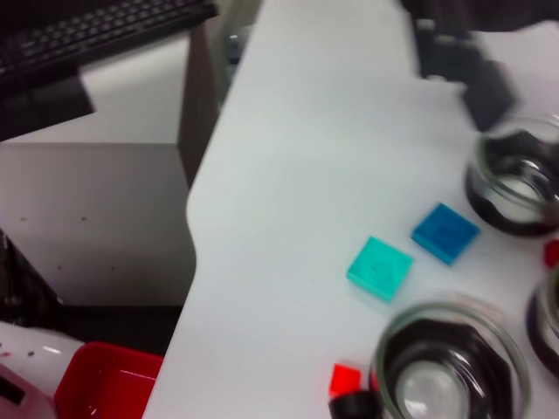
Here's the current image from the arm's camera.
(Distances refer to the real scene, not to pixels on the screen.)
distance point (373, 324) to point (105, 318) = 35.6 inches
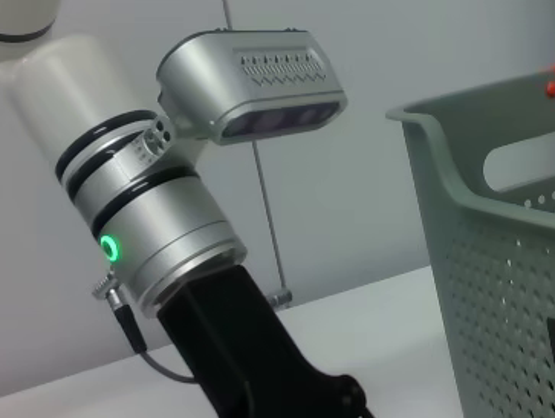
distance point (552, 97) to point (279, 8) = 14.4 inches
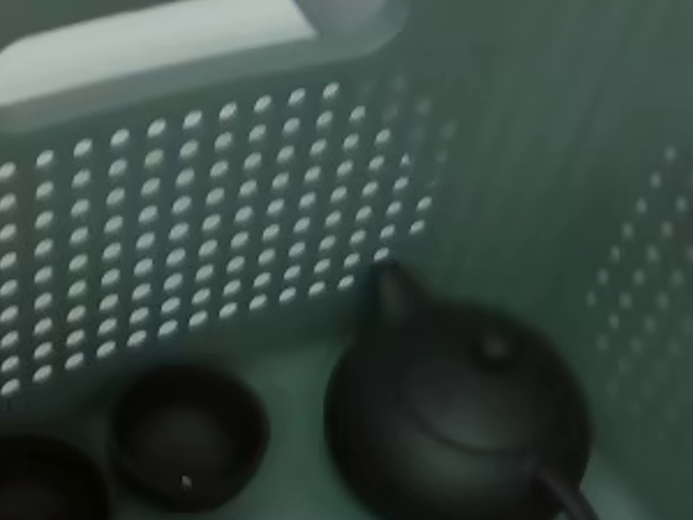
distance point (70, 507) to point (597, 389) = 6.7 inches
